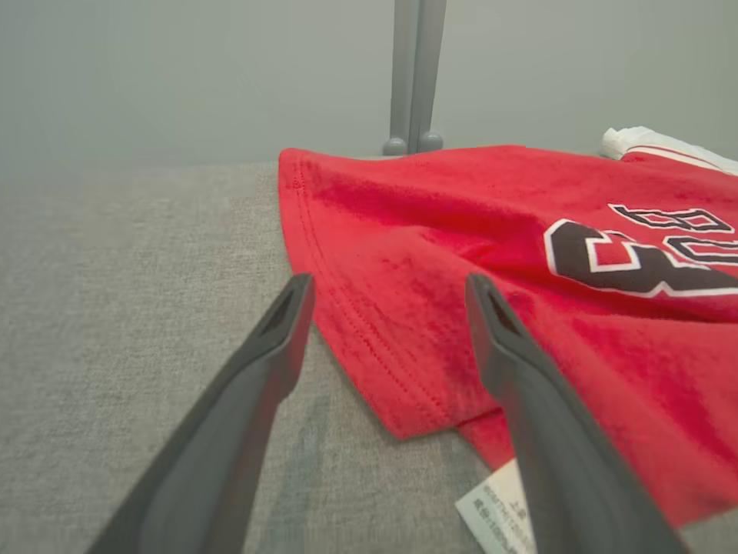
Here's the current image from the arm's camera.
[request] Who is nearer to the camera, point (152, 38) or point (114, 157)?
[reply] Point (152, 38).
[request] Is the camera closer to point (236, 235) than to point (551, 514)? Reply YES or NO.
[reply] NO.
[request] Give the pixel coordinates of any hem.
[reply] (378, 346)
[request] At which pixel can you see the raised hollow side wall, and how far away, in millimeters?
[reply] I can't spot any raised hollow side wall.
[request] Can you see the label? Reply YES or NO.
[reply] YES.
